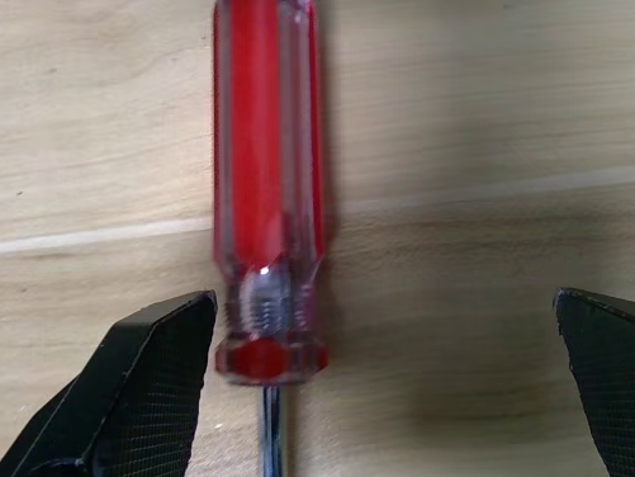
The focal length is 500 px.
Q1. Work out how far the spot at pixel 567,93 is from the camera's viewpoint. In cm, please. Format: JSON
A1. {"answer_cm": 12.0}

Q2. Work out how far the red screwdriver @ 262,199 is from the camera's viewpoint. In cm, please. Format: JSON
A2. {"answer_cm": 10.7}

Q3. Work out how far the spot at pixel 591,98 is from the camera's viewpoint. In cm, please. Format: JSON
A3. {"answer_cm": 11.9}

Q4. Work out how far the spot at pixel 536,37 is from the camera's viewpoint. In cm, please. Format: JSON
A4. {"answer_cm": 12.3}

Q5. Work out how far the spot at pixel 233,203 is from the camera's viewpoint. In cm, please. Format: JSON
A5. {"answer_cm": 10.8}

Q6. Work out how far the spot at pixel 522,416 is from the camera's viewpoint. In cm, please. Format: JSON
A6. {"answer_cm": 10.6}

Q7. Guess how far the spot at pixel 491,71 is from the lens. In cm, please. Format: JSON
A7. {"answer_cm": 12.2}

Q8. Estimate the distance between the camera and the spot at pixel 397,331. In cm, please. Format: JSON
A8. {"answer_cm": 11.3}

